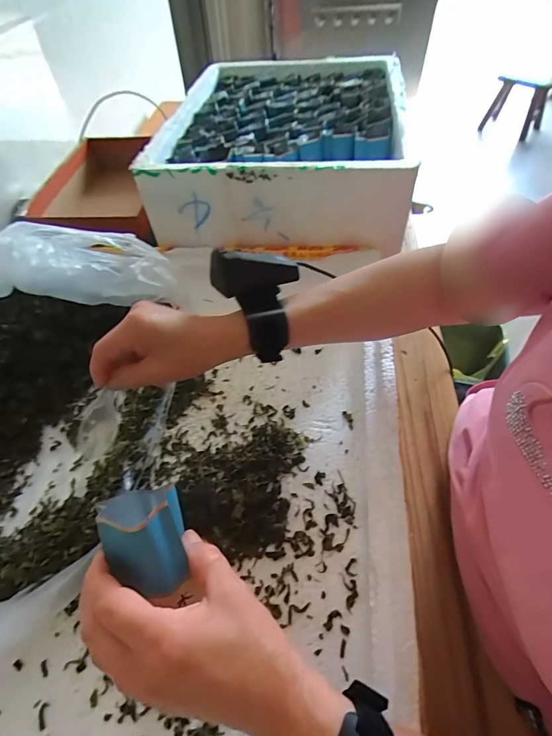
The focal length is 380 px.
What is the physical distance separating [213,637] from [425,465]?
27.1 centimetres

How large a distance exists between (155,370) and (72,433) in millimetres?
176

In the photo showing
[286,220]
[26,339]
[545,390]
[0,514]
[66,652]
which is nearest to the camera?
[545,390]

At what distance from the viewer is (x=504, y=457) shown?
0.267m

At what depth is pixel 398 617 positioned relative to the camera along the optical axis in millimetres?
280

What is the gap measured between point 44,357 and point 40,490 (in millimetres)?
145

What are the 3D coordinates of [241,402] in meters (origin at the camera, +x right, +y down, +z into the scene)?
(-0.038, 0.038, 0.433)

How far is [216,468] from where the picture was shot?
0.374 metres

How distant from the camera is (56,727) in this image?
0.273m

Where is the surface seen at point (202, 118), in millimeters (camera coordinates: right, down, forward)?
(-127, -430, 664)

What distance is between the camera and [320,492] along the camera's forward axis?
36.4 centimetres

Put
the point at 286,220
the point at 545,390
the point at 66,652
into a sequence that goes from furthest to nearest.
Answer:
the point at 286,220
the point at 66,652
the point at 545,390

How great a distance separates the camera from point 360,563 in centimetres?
32.3

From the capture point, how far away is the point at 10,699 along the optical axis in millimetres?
285

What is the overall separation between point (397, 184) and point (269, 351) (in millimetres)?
305

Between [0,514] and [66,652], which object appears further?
[0,514]

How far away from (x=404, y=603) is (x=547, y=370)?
0.634ft

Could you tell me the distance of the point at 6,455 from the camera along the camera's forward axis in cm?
40.1

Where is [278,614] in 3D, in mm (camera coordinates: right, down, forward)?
(2, 195, 305)

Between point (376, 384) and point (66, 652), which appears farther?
point (376, 384)

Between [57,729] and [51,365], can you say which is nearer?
[57,729]

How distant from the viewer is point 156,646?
201mm

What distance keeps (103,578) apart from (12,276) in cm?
29.4
